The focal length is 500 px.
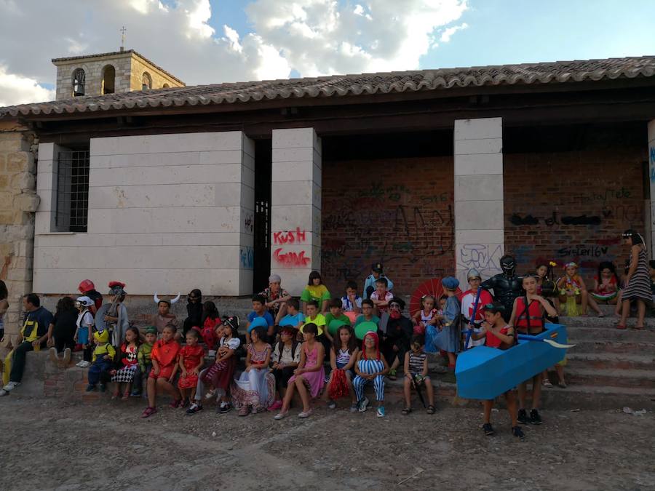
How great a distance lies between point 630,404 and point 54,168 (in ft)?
32.1

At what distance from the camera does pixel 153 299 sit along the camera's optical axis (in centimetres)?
855

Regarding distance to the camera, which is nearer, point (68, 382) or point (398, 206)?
point (68, 382)

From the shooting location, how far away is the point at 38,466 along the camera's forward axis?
4477mm

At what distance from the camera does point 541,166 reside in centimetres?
1030

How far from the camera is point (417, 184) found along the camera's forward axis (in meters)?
10.9

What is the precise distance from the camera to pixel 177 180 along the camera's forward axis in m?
8.70

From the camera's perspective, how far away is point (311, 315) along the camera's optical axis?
6.56 metres

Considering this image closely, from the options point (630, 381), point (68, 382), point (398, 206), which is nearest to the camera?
point (630, 381)

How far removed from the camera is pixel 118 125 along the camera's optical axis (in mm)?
8938

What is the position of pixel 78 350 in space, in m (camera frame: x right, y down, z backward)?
(-3.76, 1.59, -7.49)

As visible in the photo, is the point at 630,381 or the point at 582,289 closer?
the point at 630,381

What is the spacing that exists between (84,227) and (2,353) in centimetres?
265

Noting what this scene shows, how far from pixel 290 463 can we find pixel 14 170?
817 cm

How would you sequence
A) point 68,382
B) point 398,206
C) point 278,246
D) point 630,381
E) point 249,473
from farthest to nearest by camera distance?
point 398,206 → point 278,246 → point 68,382 → point 630,381 → point 249,473

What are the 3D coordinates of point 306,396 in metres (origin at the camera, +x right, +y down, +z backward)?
(-0.25, 1.74, -5.71)

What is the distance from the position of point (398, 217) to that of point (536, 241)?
288 cm

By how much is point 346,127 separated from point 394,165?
113 inches

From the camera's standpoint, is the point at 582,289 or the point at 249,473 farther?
the point at 582,289

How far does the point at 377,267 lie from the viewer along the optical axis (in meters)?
7.44

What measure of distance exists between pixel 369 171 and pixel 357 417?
6.68 metres

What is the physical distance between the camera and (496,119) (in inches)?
307

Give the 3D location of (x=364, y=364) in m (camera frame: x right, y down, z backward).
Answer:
(0.44, 1.39, -5.77)
